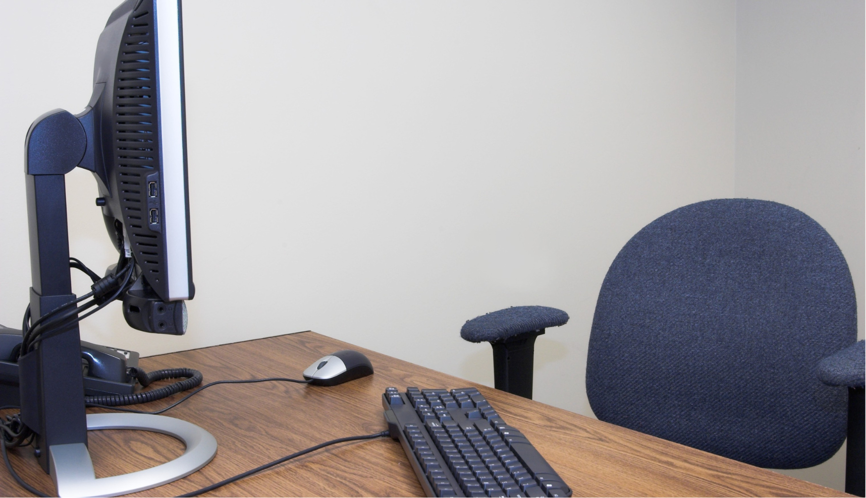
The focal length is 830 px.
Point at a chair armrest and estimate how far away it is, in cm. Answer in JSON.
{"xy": [512, 323], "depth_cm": 136.1}
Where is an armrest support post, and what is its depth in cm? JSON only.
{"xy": [514, 363], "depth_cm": 139.6}
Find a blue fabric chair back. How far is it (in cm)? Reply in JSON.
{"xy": [727, 334], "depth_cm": 141.0}
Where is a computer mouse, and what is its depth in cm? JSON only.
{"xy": [339, 368], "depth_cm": 130.9}
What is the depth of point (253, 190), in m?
1.715
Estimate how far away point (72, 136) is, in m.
0.996
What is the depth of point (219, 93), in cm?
165.7
